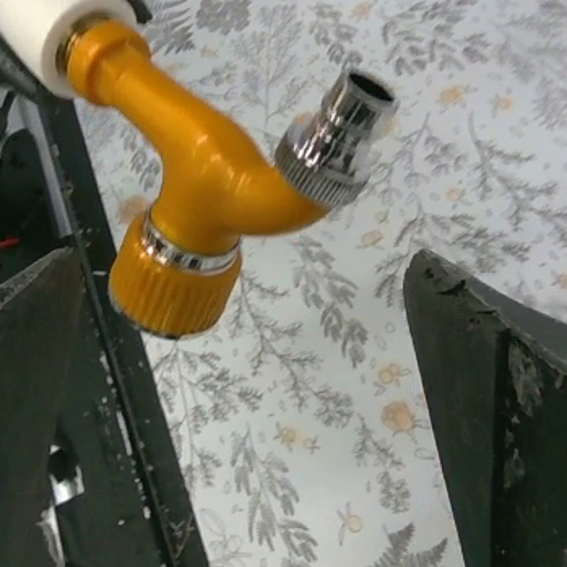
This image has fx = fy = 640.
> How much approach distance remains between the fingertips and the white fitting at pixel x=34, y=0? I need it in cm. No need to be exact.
9cm
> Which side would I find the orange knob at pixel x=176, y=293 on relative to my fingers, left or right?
left
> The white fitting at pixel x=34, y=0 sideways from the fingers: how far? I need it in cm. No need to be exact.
left: 6cm
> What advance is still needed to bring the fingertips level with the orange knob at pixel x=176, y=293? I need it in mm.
12mm
